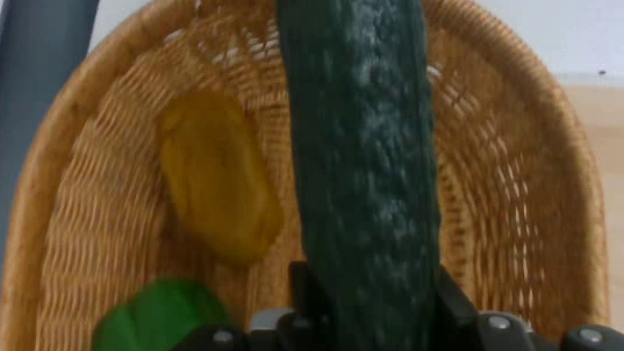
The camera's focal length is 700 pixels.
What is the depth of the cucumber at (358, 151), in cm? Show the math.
Real span ≈ 2.8 cm
Endpoints: (295, 159), (432, 143)
Span in pixels = √((432 - 295)² + (159 - 143)²) = 138 px
Depth = focal length · real span / span in pixels = 700 · 2.8 / 138 = 14.2 cm
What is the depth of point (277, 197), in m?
0.335
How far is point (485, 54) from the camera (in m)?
0.317
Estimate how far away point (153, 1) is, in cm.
33.7
